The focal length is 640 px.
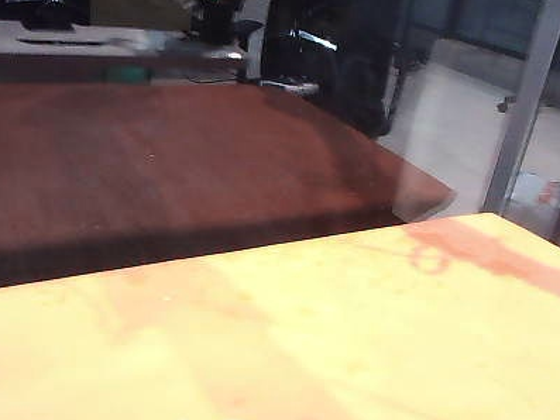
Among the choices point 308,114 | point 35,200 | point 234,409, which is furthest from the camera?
point 308,114

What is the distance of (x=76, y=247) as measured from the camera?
572mm

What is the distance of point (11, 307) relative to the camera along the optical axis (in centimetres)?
46.8

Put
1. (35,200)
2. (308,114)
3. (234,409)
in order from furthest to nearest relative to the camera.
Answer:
(308,114), (35,200), (234,409)

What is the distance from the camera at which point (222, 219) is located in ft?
2.169

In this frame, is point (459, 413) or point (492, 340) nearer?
point (459, 413)

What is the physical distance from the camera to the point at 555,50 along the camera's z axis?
2.800 ft

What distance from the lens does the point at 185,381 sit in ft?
1.396

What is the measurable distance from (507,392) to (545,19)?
57.0cm

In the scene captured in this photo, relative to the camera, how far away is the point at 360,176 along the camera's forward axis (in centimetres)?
82.3

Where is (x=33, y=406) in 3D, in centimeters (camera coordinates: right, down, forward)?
(-14.9, 11.8, 38.6)

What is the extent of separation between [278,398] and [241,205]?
30.8cm

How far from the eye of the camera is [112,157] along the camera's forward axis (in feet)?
2.514

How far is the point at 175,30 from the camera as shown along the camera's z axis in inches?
49.38

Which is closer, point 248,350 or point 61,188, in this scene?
point 248,350

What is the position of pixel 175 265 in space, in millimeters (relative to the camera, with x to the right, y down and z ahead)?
(-91, 48, 554)

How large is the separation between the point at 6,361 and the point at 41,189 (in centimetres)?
28.0

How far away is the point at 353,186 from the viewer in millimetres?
791

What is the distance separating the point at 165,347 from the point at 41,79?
0.713m

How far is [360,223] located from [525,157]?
1.110 feet

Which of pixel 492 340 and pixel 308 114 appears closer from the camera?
pixel 492 340

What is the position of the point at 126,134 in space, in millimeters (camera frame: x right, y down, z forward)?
(-203, -100, 839)

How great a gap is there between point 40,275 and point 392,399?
29.8 cm
